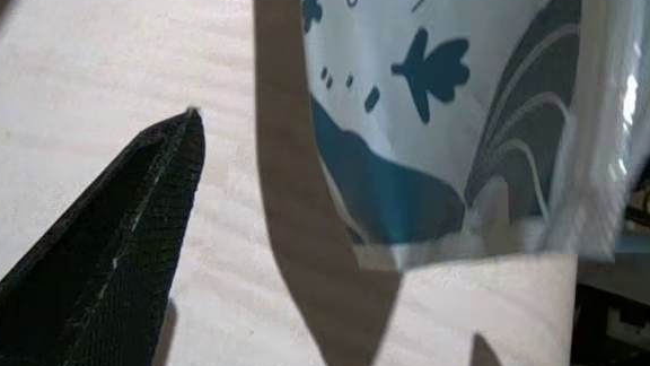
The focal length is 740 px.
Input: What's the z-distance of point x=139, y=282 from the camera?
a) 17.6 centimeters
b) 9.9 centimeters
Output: b
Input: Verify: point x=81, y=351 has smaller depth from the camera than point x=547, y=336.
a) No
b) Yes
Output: b
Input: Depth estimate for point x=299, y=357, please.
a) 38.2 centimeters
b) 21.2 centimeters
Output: b
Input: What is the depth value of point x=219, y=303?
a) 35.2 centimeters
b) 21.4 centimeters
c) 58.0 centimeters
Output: b
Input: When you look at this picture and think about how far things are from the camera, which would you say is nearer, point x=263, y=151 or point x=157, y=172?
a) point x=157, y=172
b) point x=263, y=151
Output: a
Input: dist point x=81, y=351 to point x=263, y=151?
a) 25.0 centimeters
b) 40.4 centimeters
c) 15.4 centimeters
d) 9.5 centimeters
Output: c
